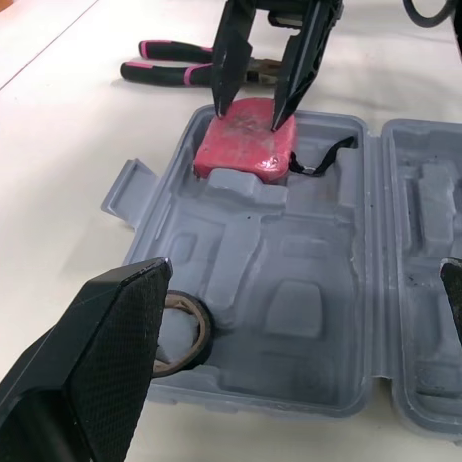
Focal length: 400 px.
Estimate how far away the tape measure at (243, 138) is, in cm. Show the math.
Physical size ≈ 5.6 cm
Edges: (205, 135), (293, 142)
Apparent size = √((293 - 205)² + (142 - 135)²) = 88 px
Depth = focal length × physical size / apparent size = 400 × 5.6 / 88 = 25.5 cm
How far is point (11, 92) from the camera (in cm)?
32.4
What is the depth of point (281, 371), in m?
0.169
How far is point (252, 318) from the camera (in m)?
0.186
